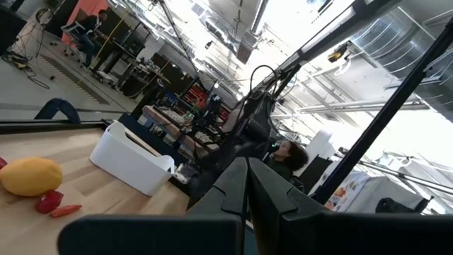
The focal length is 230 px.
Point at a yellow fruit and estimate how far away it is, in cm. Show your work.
Location: (30, 176)
Endpoints: (31, 158), (31, 196)
Apparent size = 196 - 158 = 38 px
True size ≈ 5.4 cm
Distance = focal length × true size / apparent size = 230 × 5.4 / 38 = 32.7 cm
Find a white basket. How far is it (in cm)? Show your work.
Location: (145, 170)
Endpoints: (101, 139), (164, 182)
Apparent size = √((164 - 101)² + (182 - 139)²) = 76 px
True size ≈ 17.7 cm
Distance = focal length × true size / apparent size = 230 × 17.7 / 76 = 53.6 cm
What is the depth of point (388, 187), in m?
2.705
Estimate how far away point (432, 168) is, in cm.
378.8
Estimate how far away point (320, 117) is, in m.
4.952
